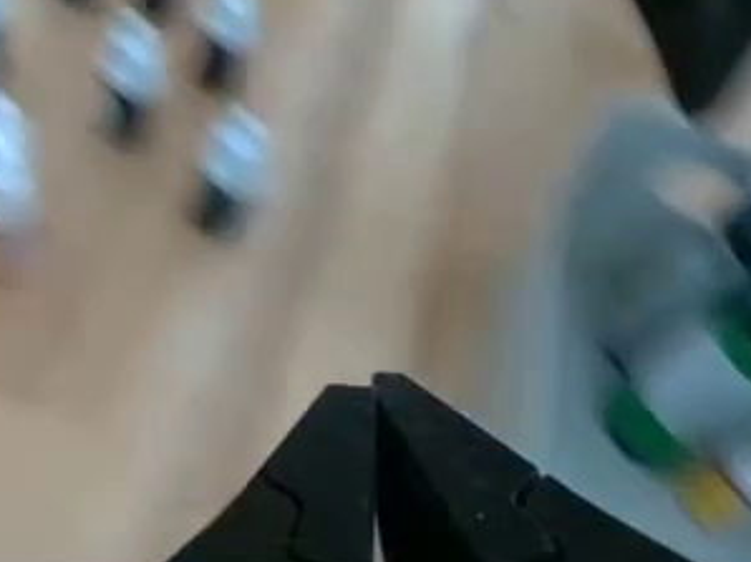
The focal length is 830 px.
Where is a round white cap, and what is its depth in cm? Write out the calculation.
Position in the image: (240, 134)
Edge pixels: (227, 193), (250, 113)
Apparent size = √((250 − 227)² + (193 − 113)²) = 83 px
Physical size ≈ 2.7 cm
Depth = focal length × physical size ÷ apparent size = 830 × 2.7 ÷ 83 = 27.0 cm
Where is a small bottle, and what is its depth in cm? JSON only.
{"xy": [228, 18], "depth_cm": 30.8}
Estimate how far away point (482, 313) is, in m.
0.303
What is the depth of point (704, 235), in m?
0.262
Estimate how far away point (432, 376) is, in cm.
27.8
